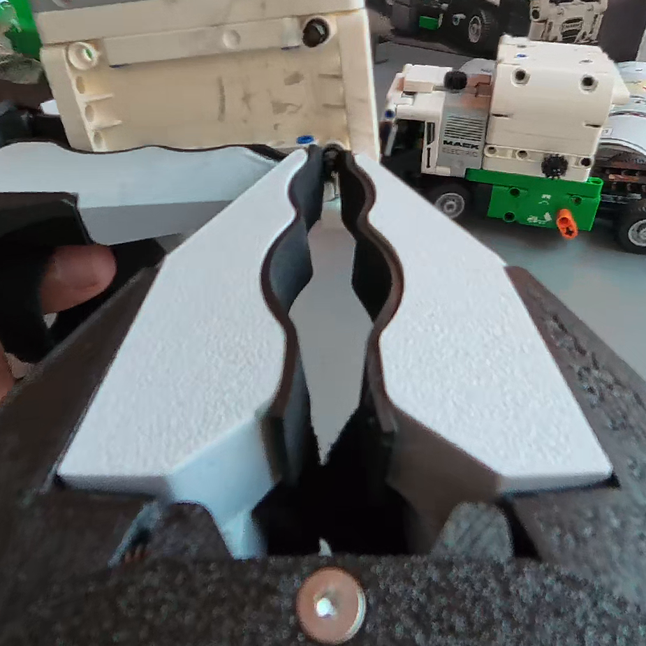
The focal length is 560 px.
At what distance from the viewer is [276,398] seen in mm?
76

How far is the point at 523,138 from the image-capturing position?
0.275 m

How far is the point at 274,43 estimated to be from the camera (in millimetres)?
128

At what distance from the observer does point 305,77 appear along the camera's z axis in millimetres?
133

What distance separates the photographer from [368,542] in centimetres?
20.6

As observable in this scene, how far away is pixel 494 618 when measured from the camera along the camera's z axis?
54 mm

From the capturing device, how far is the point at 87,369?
81mm
